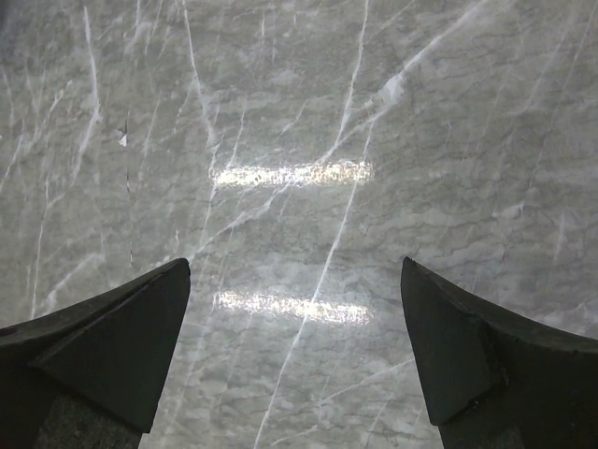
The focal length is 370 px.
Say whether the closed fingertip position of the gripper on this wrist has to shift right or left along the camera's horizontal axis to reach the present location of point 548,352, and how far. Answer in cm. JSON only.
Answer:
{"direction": "right", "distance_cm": 4.4}

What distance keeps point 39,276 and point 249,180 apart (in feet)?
0.883

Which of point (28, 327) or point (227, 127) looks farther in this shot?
point (227, 127)

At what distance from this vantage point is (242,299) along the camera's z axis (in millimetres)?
286

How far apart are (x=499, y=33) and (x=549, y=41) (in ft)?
0.087

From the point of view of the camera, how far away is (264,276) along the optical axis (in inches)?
10.91

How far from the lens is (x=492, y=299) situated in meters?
0.220

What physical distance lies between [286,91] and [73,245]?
25.9cm

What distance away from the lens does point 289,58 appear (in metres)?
0.257

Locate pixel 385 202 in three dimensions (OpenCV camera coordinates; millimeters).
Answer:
(52, -13, 240)

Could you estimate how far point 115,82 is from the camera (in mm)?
319

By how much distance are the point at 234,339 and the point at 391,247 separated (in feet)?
0.475

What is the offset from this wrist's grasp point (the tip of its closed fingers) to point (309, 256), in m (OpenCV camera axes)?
(0.008, 0.005, 0.113)

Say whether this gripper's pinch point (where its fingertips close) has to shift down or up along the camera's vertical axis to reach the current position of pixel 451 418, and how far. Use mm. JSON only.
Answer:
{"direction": "down", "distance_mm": 33}

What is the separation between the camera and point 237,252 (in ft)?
0.933

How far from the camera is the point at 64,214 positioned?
0.356 meters

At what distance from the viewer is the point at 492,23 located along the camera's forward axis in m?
0.210

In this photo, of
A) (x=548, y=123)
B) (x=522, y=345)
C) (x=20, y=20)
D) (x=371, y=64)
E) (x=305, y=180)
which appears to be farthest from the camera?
(x=20, y=20)

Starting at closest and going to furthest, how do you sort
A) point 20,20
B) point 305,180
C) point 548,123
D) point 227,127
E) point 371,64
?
point 548,123
point 371,64
point 305,180
point 227,127
point 20,20

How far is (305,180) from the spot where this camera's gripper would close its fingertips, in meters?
0.121

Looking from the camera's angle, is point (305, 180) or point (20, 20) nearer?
point (305, 180)

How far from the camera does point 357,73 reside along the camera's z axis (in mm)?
240

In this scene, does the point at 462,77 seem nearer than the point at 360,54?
Yes

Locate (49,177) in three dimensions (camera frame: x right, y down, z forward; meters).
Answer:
(-0.255, -0.045, 0.360)

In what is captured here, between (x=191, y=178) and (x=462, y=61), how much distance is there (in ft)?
0.692

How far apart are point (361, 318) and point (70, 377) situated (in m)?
0.199

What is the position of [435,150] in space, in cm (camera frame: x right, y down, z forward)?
(8.0, -4.5, 22.6)
